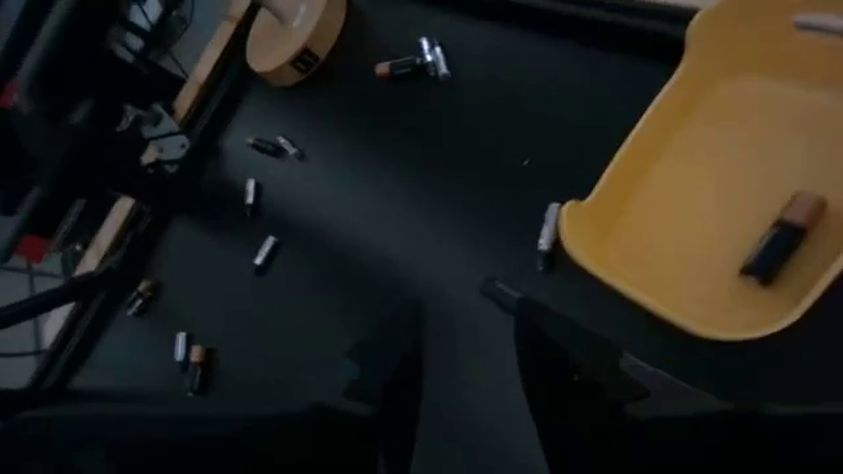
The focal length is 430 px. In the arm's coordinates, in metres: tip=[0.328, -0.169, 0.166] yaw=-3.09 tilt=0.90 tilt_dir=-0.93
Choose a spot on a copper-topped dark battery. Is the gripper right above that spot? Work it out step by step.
Copper-topped dark battery: at (804, 211)
Spot straight below the gripper: (614, 356)
Gap right in the picture ≈ 0.096 m
Gap up in the picture ≈ 0.062 m
Picture right, in the arm's axes = (cos(yaw), sin(yaw)) = (cos(-3.09), sin(-3.09)) = (-0.999, -0.052)
Picture up, in the arm's axes = (-sin(yaw), cos(yaw)) = (0.052, -0.999)
Move = gap right × picture right + gap up × picture up = 0.096 × (-0.999, -0.052) + 0.062 × (0.052, -0.999) = (-0.093, -0.067) m
Goal = tip + move = (0.328, -0.169) + (-0.093, -0.067) = (0.235, -0.236) m
Length of the move = √((-0.093)² + (-0.067)²) = 0.115 m
Lined up (within 0.02 m)? 0.115 ≥ 0.02, so no
